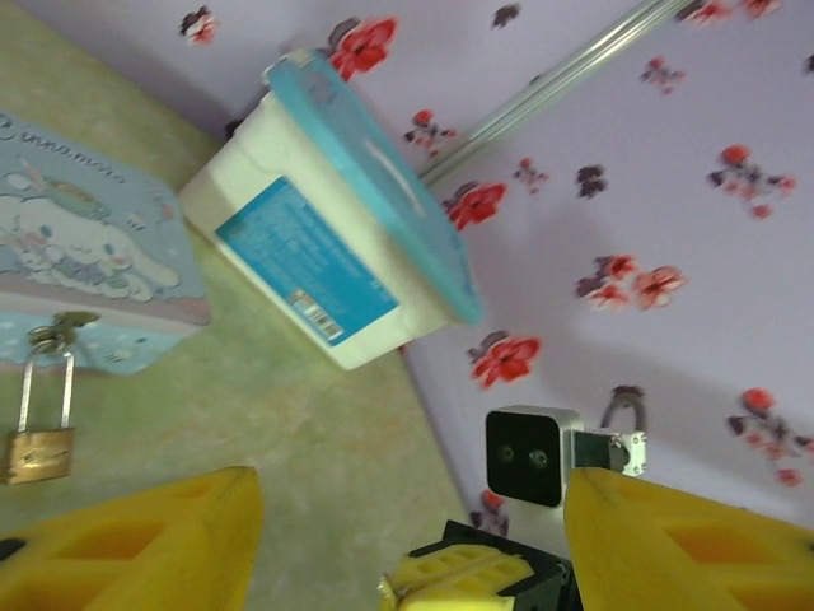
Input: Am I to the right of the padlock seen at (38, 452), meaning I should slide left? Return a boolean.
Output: true
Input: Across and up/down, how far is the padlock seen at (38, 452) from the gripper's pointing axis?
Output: left by 19.4 centimetres, down by 11.9 centimetres
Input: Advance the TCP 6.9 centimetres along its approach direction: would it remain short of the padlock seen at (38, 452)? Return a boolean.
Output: true
